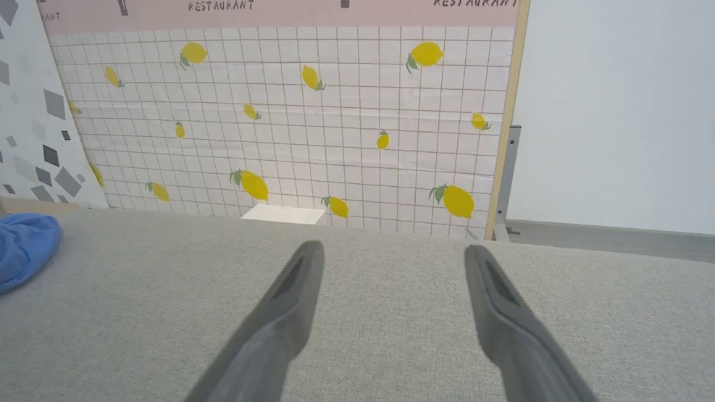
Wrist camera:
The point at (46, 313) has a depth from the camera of 31.6 centimetres.
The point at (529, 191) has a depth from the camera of 95.4 centimetres.
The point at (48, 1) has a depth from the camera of 91.4 centimetres.
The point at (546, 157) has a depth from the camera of 90.9 centimetres.
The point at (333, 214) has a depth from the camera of 95.0 centimetres.
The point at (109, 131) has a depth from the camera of 103.6 centimetres.
